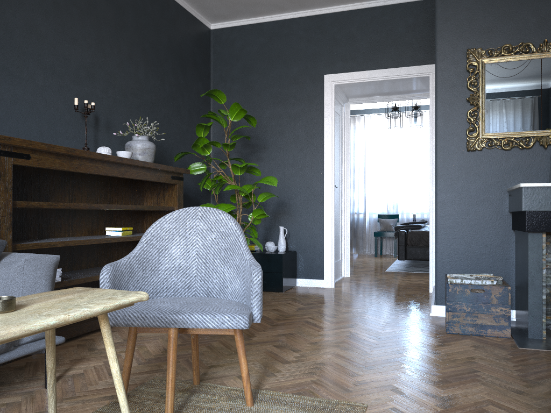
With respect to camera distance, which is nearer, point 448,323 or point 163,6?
point 448,323

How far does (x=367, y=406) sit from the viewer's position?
6.29ft

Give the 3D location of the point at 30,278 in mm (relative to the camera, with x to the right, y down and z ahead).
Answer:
(-1047, 274, 2038)

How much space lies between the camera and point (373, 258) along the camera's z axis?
27.8ft

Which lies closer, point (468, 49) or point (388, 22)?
point (468, 49)

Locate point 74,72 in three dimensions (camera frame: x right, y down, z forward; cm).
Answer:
(-147, -104, 350)

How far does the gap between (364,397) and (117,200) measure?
8.74ft

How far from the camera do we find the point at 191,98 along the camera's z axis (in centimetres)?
514

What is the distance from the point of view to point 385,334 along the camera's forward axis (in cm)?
310

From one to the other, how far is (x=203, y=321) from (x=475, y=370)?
57.2 inches

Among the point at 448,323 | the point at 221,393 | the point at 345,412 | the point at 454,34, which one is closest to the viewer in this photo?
the point at 345,412

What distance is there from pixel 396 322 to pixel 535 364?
1.08m

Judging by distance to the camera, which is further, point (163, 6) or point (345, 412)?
point (163, 6)

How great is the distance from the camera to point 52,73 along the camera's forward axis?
3.30m

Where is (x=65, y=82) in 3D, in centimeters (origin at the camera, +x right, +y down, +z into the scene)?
(-150, -94, 342)

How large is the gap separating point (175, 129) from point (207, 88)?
0.93m

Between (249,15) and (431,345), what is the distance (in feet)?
13.4

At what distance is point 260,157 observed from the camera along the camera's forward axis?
5.38 metres

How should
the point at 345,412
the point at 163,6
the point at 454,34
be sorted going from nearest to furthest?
the point at 345,412
the point at 454,34
the point at 163,6

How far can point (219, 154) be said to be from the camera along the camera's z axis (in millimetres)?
5548

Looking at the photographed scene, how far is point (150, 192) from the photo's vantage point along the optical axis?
4224mm

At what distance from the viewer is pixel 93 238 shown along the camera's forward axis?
320cm

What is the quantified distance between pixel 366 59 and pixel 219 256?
3606 mm
